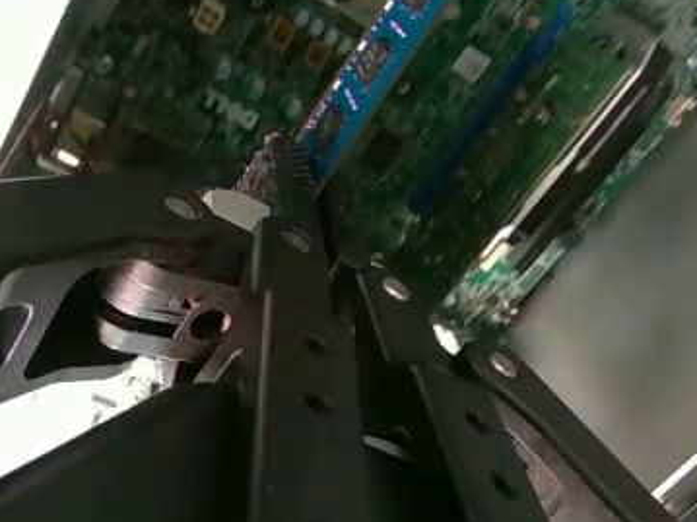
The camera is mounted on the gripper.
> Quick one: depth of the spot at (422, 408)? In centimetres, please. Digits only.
9.9
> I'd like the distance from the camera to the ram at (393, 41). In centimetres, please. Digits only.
15.4
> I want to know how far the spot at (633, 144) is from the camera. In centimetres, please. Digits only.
36.5
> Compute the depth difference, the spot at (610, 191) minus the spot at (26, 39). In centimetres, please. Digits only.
21.1
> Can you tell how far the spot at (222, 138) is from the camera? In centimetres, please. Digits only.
34.3
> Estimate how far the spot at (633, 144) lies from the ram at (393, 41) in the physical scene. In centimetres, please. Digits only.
24.3
